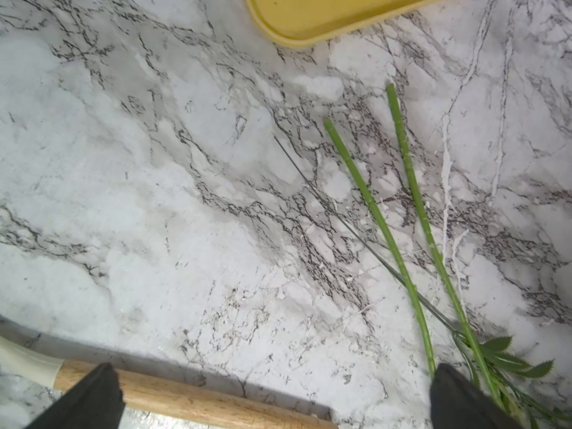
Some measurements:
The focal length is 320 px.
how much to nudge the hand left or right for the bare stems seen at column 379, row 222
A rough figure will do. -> right 8 cm
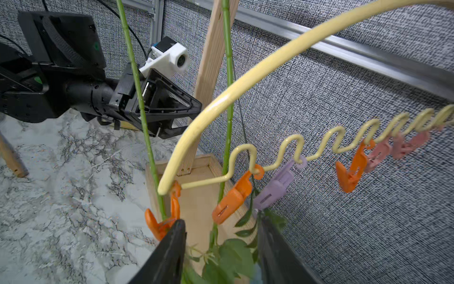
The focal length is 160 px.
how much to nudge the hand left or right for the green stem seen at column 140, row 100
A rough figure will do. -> left 10 cm
